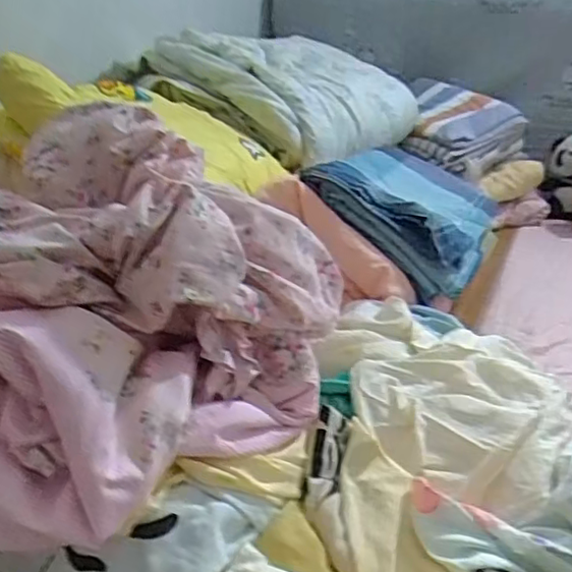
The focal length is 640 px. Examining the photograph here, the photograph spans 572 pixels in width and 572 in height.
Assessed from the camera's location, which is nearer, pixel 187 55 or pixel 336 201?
pixel 336 201

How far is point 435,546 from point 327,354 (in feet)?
0.897

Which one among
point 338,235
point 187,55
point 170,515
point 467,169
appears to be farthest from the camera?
point 467,169

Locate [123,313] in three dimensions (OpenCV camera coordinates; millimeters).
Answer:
(-134, 23, 537)

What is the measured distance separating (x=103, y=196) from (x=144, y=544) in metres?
0.312

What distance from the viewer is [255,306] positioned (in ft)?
1.890

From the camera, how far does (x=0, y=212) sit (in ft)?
1.873

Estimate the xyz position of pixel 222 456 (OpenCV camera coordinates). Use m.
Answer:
(-0.054, 0.145, 0.547)

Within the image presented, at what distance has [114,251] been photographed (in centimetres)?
53.6

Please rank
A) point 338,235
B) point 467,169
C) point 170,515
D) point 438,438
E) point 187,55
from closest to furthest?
1. point 170,515
2. point 438,438
3. point 338,235
4. point 187,55
5. point 467,169

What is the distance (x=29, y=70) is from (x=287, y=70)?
23.35 inches

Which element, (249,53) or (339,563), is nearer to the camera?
(339,563)

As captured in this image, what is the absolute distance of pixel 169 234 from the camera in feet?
1.713

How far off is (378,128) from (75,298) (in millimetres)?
951

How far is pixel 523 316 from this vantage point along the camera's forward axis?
45.30 inches

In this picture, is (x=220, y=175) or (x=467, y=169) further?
(x=467, y=169)

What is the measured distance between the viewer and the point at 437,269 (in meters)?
0.932

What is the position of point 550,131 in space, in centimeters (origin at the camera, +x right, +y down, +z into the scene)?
(69.5, -40.5, 168.7)

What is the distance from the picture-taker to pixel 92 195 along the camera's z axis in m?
0.602

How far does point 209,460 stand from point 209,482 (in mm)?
18

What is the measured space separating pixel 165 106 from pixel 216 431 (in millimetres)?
679

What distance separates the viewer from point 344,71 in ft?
4.501

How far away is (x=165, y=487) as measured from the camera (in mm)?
522
